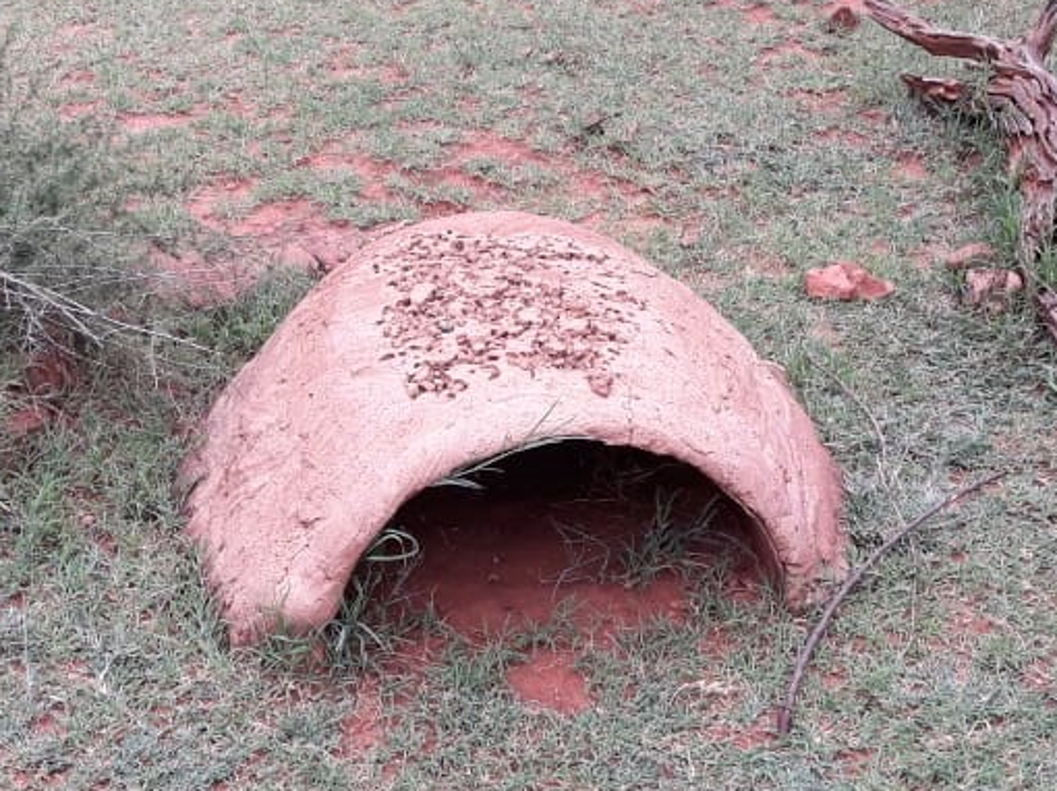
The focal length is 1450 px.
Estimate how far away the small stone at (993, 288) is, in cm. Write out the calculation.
Opposite edges: (963, 285), (1023, 285)
Actual size ~ 15.1 cm
Size in the image = 1023 - 963 = 60 px
Distance = focal length * actual size / size in the image = 1450 * 15.1 / 60 = 364.9 cm
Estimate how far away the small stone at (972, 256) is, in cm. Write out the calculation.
Opposite edges: (944, 261), (994, 250)
Actual size ~ 13.9 cm
Size in the image = sqrt((994 - 944)**2 + (261 - 250)**2) = 51 px
Distance = focal length * actual size / size in the image = 1450 * 13.9 / 51 = 395.2 cm
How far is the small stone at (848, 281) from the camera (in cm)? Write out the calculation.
Opposite edges: (803, 284), (893, 284)
Actual size ~ 22.9 cm
Size in the image = 893 - 803 = 90 px
Distance = focal length * actual size / size in the image = 1450 * 22.9 / 90 = 368.9 cm
